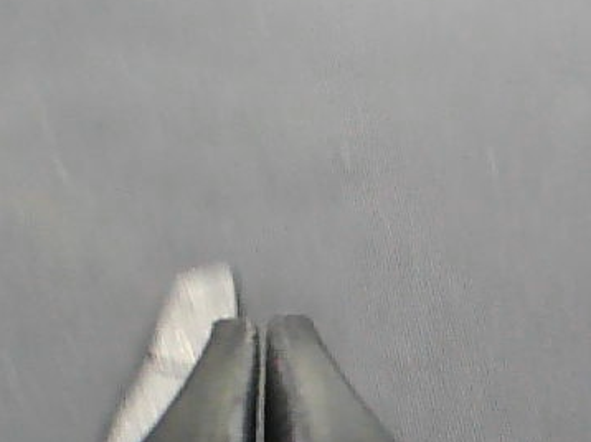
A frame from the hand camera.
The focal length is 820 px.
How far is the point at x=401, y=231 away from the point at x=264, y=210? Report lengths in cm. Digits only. 6.5
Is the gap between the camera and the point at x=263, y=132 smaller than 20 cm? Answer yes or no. No
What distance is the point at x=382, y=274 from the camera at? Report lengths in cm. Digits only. 36.7
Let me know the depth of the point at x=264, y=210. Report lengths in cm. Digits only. 38.8
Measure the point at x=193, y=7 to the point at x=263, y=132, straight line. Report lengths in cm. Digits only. 11.1
